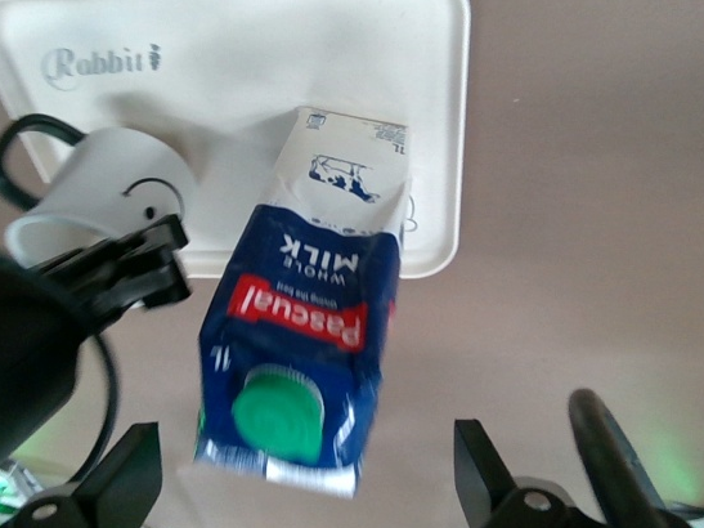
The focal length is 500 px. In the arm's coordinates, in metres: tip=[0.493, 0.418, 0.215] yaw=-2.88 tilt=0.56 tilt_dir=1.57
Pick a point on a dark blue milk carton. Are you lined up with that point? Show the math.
Dark blue milk carton: at (313, 285)
Going straight down, the gripper lands at: (319, 374)
Error right in the picture ≈ -0.010 m
Error up in the picture ≈ 0.007 m
Picture right, in the arm's axes = (cos(yaw), sin(yaw)) = (cos(-2.88), sin(-2.88)) = (-0.966, -0.259)
Picture up, in the arm's axes = (-sin(yaw), cos(yaw)) = (0.259, -0.966)
Move = error right · picture right + error up · picture up = -0.010 · (-0.966, -0.259) + 0.007 · (0.259, -0.966) = (0.011, -0.004) m
New position = tip + move = (0.493, 0.418) + (0.011, -0.004) = (0.504, 0.414) m
Distance to move = √(0.011² + (-0.004)²) = 0.012 m
Lined up (within 0.02 m)? 0.012 < 0.02, so yes
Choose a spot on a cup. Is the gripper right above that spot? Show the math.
Cup: at (107, 187)
Going straight down, the gripper lands at: (319, 374)
Error right in the picture ≈ -0.143 m
Error up in the picture ≈ 0.003 m
Picture right, in the arm's axes = (cos(yaw), sin(yaw)) = (cos(-2.88), sin(-2.88)) = (-0.966, -0.259)
Picture up, in the arm's axes = (-sin(yaw), cos(yaw)) = (0.259, -0.966)
Move = error right · picture right + error up · picture up = -0.143 · (-0.966, -0.259) + 0.003 · (0.259, -0.966) = (0.139, 0.034) m
New position = tip + move = (0.493, 0.418) + (0.139, 0.034) = (0.632, 0.452) m
Distance to move = √(0.139² + 0.034²) = 0.143 m
Lined up (within 0.02 m)? 0.143 ≥ 0.02, so no
